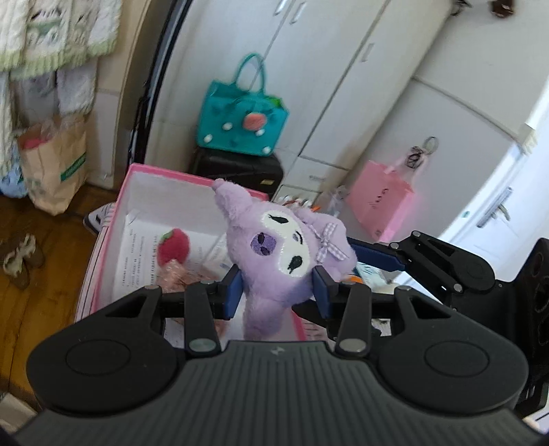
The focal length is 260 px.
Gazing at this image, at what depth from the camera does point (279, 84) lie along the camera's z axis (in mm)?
937

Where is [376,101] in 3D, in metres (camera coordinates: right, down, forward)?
(0.481, -0.532, 1.086)

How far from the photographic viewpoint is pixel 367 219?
108.9cm

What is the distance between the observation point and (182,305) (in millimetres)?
90

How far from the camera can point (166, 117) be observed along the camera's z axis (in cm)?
90.2

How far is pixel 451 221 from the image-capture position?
78.2 centimetres

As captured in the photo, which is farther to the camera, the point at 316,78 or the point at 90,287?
the point at 316,78

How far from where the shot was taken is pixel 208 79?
2.778 ft

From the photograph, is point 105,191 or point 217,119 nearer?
point 217,119

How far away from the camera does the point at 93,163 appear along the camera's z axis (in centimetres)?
103.5

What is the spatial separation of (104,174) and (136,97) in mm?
423

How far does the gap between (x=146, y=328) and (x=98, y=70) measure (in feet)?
3.802

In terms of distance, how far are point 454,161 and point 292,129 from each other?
2.318 ft

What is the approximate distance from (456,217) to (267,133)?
76.1cm

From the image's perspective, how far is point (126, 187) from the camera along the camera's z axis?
282 mm

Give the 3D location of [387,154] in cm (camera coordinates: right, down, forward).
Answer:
(54.4, -28.2, 115.0)

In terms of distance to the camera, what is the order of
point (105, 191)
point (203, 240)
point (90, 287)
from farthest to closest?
point (105, 191) → point (203, 240) → point (90, 287)

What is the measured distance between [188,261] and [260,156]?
0.693 m

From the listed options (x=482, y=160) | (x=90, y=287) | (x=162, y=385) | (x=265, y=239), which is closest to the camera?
(x=162, y=385)

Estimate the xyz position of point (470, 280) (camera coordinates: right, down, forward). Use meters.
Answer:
(0.146, 0.052, 0.147)

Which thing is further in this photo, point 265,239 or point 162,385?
point 265,239

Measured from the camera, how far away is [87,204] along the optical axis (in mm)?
1006

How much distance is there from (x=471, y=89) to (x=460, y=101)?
8.4cm
